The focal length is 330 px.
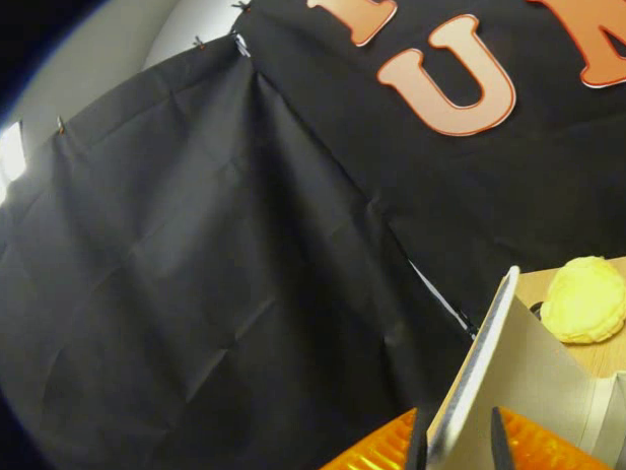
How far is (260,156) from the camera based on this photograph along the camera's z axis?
0.997m

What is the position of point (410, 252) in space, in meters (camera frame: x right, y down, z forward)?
(0.339, 0.068, 1.125)

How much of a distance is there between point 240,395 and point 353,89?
3.255 feet

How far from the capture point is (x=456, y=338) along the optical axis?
1.057 metres

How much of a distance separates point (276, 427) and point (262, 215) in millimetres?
677

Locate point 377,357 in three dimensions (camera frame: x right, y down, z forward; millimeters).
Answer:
(188, 450, 990)

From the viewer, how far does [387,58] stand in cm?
71.5

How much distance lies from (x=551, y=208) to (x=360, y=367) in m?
0.770

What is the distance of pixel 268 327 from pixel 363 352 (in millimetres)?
323

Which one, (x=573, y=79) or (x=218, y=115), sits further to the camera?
(x=218, y=115)

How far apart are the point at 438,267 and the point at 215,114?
98.6cm

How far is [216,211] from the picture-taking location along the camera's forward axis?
948mm

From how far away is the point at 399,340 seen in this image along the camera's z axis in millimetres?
990

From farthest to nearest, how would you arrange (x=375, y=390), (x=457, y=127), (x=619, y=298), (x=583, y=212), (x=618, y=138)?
(x=375, y=390) > (x=457, y=127) > (x=583, y=212) > (x=618, y=138) > (x=619, y=298)

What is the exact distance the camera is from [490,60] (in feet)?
1.742

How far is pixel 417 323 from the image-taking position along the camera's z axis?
1.008 metres

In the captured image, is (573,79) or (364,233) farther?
(364,233)

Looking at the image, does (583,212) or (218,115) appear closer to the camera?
(583,212)

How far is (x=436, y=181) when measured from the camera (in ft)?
2.788

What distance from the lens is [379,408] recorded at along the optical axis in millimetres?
941

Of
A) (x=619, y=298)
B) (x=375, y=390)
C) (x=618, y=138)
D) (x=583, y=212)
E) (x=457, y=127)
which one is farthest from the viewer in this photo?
(x=375, y=390)

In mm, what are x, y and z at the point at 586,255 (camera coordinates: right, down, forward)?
(659, 42, 611)

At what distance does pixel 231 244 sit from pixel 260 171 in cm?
25.1
